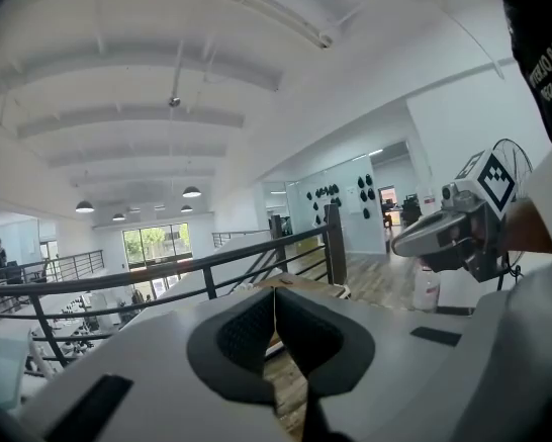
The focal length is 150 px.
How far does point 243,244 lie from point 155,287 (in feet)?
22.410

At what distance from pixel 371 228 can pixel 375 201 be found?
2.029ft

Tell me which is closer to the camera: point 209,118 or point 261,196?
point 209,118

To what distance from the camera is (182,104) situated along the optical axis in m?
2.296

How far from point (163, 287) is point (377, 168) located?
448.25 inches

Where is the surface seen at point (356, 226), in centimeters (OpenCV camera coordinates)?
(199.1, 13.8, 355.0)

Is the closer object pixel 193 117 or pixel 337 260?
pixel 337 260

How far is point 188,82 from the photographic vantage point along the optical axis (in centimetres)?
179.1

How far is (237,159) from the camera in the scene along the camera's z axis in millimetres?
3900

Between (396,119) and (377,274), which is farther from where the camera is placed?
(377,274)

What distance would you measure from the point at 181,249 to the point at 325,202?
592.9 centimetres

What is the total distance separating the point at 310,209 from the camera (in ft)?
15.181

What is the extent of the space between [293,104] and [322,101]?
57.7cm

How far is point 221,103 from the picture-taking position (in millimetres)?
2589

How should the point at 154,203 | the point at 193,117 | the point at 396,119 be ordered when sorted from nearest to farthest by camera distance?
the point at 396,119
the point at 193,117
the point at 154,203

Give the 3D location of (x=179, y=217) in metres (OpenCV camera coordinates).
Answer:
(-3.833, -0.091, 5.445)

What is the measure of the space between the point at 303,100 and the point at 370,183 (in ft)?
7.595

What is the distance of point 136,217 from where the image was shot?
4460 millimetres

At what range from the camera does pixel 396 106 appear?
3.752 feet

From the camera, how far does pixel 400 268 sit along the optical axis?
2.183m

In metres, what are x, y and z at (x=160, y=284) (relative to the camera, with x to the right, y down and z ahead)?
(-5.709, 3.243, 6.202)

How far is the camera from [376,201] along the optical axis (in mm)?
3066

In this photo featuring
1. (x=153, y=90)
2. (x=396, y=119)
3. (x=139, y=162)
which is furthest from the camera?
(x=139, y=162)
